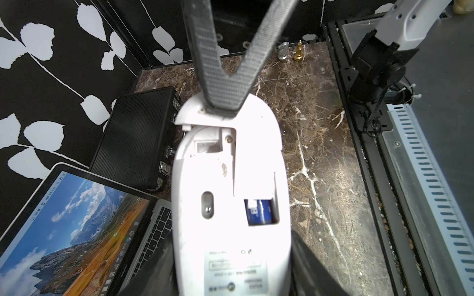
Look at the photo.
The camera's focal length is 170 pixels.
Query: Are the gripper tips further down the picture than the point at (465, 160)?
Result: Yes.
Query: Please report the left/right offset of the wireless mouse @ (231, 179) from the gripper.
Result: Left 0.1cm.
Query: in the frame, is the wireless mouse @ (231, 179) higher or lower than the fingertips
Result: Higher.
